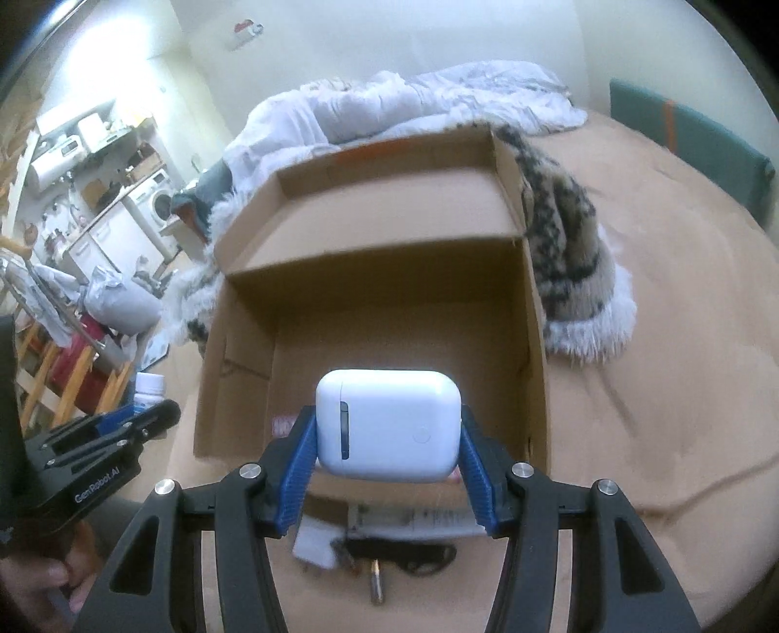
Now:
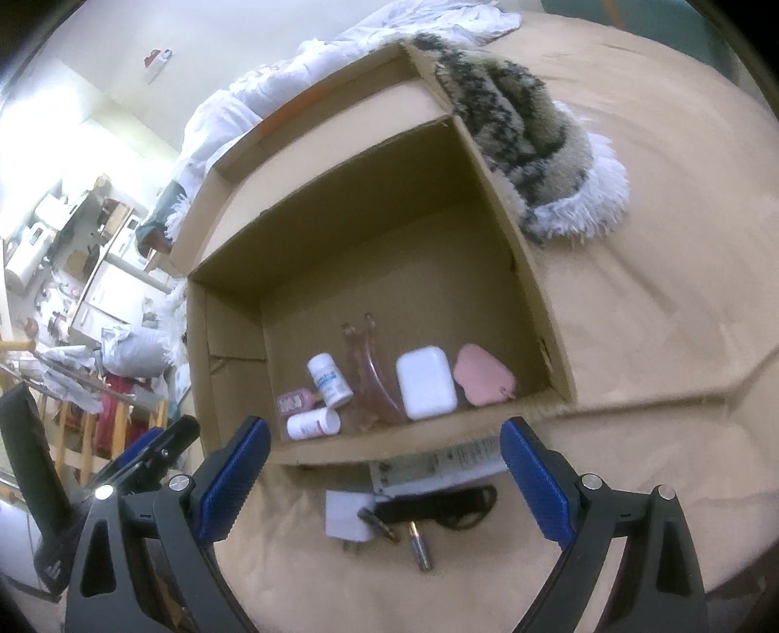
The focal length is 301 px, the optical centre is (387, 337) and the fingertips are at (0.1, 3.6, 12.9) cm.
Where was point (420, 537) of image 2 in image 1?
[380, 574]
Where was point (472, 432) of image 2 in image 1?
[451, 497]
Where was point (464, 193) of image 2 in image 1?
[496, 294]
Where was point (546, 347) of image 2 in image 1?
[530, 444]
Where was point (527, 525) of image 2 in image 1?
[475, 582]
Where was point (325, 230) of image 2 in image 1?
[369, 285]
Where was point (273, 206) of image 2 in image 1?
[337, 250]
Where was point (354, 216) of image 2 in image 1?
[399, 283]
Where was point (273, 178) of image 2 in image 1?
[334, 216]
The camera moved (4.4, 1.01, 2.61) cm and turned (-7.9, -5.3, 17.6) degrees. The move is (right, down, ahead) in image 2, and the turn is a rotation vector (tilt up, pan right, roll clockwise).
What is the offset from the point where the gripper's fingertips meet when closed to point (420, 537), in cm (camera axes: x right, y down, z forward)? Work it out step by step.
Match in image 1: (380, 574)
Lens distortion: too large to triangulate
Depth: about 19.1 cm
Right of the camera: about 2.5 cm
Down from the camera: about 15.2 cm
Offset = (right, down, depth) - fingertips = (2.5, 15.2, 19.1) - (0.1, 3.6, 12.9) = (2.4, 11.6, 6.2) cm
Between the fingers? no
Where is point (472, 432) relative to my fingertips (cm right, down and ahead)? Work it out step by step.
Match in image 1: (451, 497)
Lens distortion: too large to triangulate
Depth: about 13.9 cm
Right of the camera: about 4.2 cm
Down from the camera: about 4.7 cm
Offset = (right, down, depth) - fingertips = (4.2, 4.7, 13.9) - (0.1, 3.6, 12.9) = (4.1, 1.1, 1.0) cm
Between the fingers? maybe
